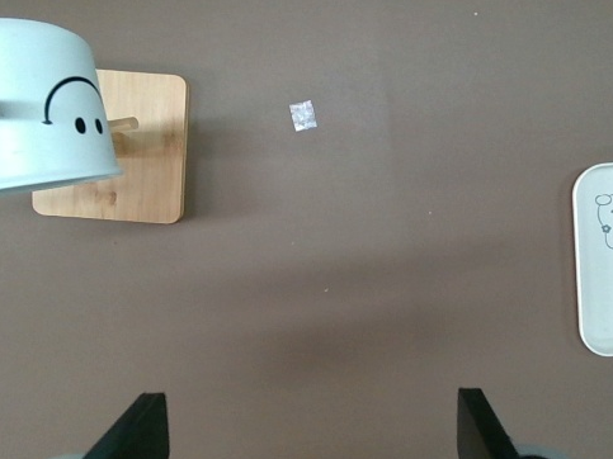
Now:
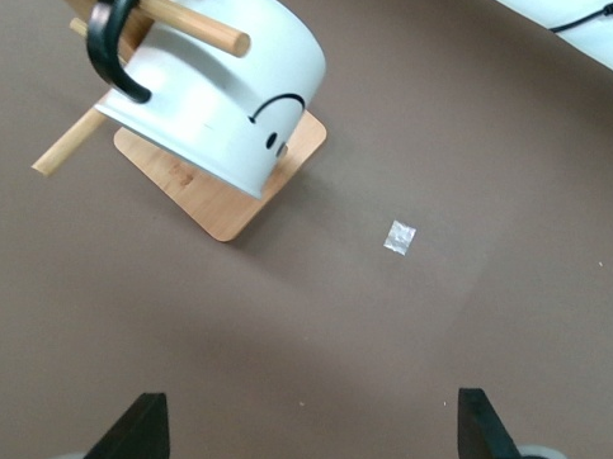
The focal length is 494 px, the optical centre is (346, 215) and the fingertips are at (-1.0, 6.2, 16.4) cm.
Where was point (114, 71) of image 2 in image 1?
out of view
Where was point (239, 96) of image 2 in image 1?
[21, 113]
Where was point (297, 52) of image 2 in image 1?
[32, 46]
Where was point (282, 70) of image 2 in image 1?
[34, 68]
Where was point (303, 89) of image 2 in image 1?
[71, 68]
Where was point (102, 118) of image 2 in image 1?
out of view
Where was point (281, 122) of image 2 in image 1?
[74, 106]
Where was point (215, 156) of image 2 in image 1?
[46, 168]
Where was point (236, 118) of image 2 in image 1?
[34, 130]
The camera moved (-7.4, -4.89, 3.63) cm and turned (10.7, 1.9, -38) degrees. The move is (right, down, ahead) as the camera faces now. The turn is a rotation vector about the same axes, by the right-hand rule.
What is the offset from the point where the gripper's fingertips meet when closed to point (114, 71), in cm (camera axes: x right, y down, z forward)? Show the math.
Same point in image 1: out of view, so can't triangulate
Estimated depth ≈ 20.1 cm
Right of the camera = (x - centre x) * depth / focal length = (114 - 346) * 20.1 / 494 = -9.4 cm
Down from the camera = (y - centre y) * depth / focal length = (71 - 215) * 20.1 / 494 = -5.9 cm
From the fingertips = (right, down, depth) - fingertips = (-9.4, -5.9, 20.1) - (-1.0, 6.2, 16.4) = (-8.4, -12.1, 3.7) cm
Between the fingers? no
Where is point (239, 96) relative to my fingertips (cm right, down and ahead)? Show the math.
Same point in image 1: (21, 113)
Lens distortion: small
Without the rotation = (21, 113) rotated by (-10.7, -1.9, 38) degrees = (117, 24)
Parallax in x = 117 - 239 = -122 px
Pixels from centre = 117 - 346 = -229 px
Depth = (focal length * move right - pixels from centre * move ahead) / parallax = (494 * (-7.4) - (-229) * 3.63) / (-122) = (-3655.6 - (-831.27)) / (-122) = -2824.33 / (-122) = 23.2 cm
Right of the camera = (x - centre x) * depth / focal length = (239 - 346) * 23.2 / 494 = -5.0 cm
Down from the camera = (y - centre y) * depth / focal length = (96 - 215) * 23.2 / 494 = -5.6 cm
From the fingertips = (right, down, depth) - fingertips = (-5.0, -5.6, 23.2) - (-1.0, 6.2, 16.4) = (-4.0, -11.8, 6.8) cm
Between the fingers? no
